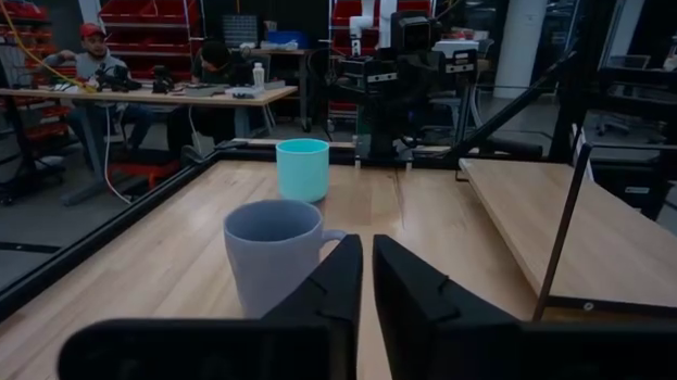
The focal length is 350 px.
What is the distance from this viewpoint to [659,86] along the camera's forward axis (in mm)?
665

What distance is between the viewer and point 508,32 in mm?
4069

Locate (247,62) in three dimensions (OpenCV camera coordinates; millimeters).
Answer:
(-579, -810, 2236)

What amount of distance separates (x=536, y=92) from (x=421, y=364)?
776 mm

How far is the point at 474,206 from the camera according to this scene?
22.22 inches

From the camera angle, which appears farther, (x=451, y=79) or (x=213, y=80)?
(x=213, y=80)

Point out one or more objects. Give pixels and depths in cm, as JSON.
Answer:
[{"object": "desk", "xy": [153, 96], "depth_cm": 199.6}]

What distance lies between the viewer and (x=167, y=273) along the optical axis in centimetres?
40.0

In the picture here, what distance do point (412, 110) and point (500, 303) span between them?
0.43 meters

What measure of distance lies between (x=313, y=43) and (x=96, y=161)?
7.306 ft

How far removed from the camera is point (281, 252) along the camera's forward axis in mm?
284

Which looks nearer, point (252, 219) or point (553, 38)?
point (252, 219)

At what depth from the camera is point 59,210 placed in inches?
88.21

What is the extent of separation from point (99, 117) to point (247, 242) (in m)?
2.67

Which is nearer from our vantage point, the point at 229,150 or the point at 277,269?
the point at 277,269

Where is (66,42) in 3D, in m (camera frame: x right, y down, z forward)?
(-2.523, -1.368, 3.257)

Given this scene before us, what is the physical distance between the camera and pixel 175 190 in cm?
61.8

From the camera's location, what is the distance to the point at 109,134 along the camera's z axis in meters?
2.42
